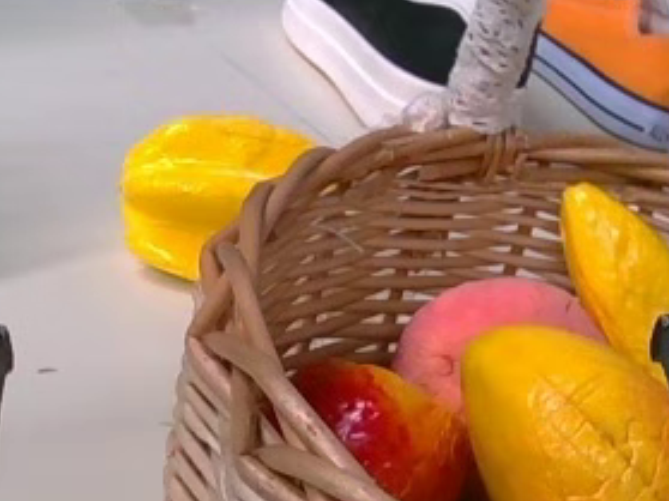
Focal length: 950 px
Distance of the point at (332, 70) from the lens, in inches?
22.3 in.
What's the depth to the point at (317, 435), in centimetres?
15.1 cm.
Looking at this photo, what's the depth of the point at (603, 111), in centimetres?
60.1 cm.
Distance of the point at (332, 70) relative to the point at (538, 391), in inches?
15.1 in.
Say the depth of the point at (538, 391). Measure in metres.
0.209 m.
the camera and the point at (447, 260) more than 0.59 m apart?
No.
